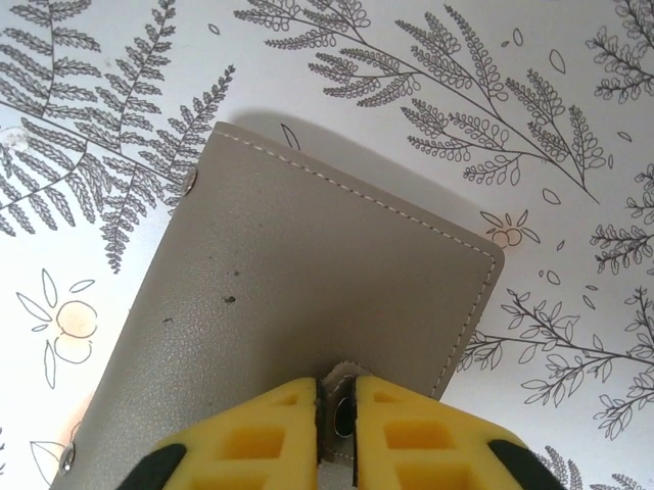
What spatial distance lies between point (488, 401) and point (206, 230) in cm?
9.5

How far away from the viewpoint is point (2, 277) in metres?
0.103

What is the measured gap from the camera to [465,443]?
0.201 feet

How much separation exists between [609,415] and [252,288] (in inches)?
4.64

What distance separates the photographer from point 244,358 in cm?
9.1

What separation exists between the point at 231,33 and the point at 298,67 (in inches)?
0.74

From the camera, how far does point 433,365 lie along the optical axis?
0.100 metres

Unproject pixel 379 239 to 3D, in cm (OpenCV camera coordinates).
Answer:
(1.2, -0.1, 9.4)

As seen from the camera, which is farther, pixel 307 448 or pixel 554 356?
pixel 554 356

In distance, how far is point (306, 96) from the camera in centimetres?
10.4

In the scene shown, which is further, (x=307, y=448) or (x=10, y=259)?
(x=10, y=259)

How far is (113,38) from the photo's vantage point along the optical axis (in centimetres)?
9.8

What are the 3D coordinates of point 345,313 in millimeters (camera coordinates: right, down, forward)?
(4, 16, 93)

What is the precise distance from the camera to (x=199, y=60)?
10.1 cm

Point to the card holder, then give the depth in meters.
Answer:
(307, 265), 0.092 meters

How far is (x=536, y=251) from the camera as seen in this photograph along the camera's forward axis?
0.114m

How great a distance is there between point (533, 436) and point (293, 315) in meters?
0.088

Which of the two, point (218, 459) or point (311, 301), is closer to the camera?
point (218, 459)
